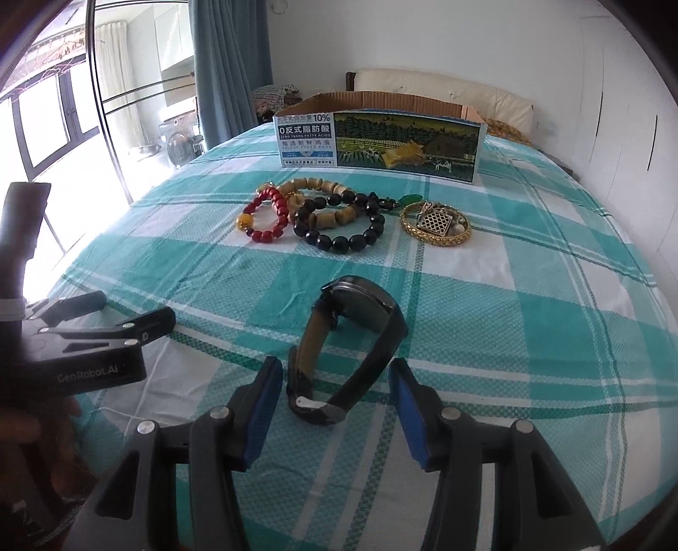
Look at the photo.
* **the wristwatch actual length (meters):** 0.067
* **3D dist the teal-and-white checked cloth at (545, 320) to the wristwatch at (351, 297) (meters):** 0.142
* **the cardboard box camera range (meters):** 0.264
